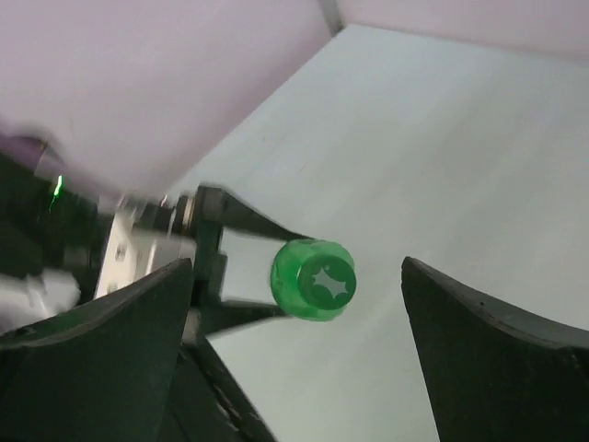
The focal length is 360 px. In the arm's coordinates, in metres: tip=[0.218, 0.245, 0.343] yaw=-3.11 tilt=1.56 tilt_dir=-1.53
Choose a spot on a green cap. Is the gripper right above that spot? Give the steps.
Green cap: pixel (313, 279)
Going straight down, the gripper lands at: (420, 411)
Gap right in the picture ~ -0.010 m
Gap up in the picture ~ 0.018 m
Picture right, in the arm's axes = (cos(yaw), sin(yaw)) = (cos(-3.11), sin(-3.11)) = (-1.000, -0.032)
Picture up, in the arm's axes = (-sin(yaw), cos(yaw)) = (0.032, -1.000)
Move = gap right * picture right + gap up * picture up = -0.010 * (-1.000, -0.032) + 0.018 * (0.032, -1.000) = (0.011, -0.018) m
Target = tip + move = (0.218, 0.245) + (0.011, -0.018) = (0.229, 0.227) m
Distance to move = sqrt(0.011**2 + (-0.018)**2) = 0.021 m
Lined up (within 0.02 m)? 0.021 >= 0.02, so no
